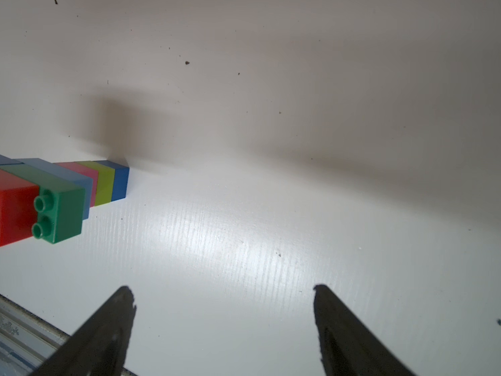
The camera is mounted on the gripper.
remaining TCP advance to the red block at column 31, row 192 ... 55 mm
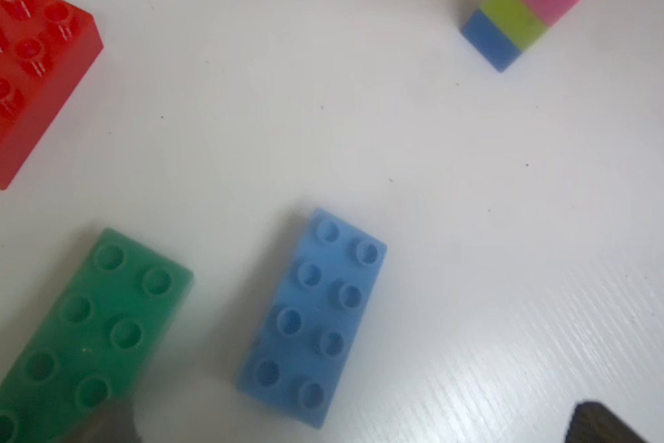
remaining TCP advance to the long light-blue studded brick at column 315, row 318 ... 53 mm
